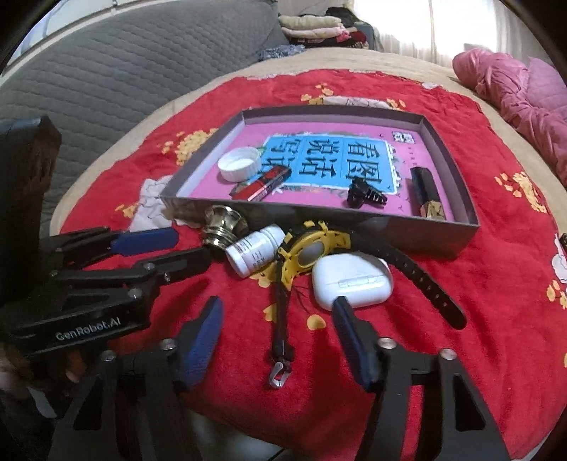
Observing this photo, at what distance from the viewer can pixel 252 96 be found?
0.450 metres

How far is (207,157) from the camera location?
27.2 centimetres

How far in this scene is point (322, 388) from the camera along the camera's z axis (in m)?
0.112

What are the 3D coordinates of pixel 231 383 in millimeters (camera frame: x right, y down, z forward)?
(-32, 94, 122)

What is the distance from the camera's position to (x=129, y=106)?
52.6cm

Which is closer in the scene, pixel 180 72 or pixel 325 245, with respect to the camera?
pixel 325 245

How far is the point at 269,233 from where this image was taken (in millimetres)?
173

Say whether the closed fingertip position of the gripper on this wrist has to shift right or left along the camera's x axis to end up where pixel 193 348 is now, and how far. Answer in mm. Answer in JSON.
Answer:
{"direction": "left", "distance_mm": 35}

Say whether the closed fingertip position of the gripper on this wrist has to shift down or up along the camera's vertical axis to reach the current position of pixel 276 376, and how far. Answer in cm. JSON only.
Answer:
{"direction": "down", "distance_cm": 4.4}

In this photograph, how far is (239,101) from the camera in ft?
1.449

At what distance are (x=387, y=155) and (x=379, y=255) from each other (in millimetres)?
154

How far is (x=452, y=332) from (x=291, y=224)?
0.153 meters

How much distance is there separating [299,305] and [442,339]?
0.110m

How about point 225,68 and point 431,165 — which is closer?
point 431,165

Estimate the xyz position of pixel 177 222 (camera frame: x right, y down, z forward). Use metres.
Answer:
(-0.107, -0.021, 0.213)

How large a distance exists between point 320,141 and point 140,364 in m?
0.292

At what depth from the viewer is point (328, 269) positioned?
0.152 m

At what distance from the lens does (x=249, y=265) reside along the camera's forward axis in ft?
0.534

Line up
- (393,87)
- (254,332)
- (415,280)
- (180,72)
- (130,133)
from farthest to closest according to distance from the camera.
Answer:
1. (180,72)
2. (130,133)
3. (393,87)
4. (254,332)
5. (415,280)

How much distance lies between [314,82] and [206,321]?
0.558 metres

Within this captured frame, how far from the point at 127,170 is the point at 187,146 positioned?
0.423ft

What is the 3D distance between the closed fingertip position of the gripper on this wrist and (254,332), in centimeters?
3.4

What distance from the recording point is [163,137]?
37.4 cm

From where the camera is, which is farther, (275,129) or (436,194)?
(275,129)

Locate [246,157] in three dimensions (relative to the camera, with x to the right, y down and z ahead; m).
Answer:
(-0.041, -0.106, 0.255)

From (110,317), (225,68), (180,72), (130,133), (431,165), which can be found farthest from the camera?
(225,68)

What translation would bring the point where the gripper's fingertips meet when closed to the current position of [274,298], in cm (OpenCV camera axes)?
(-0.5, 0.4, 3.0)
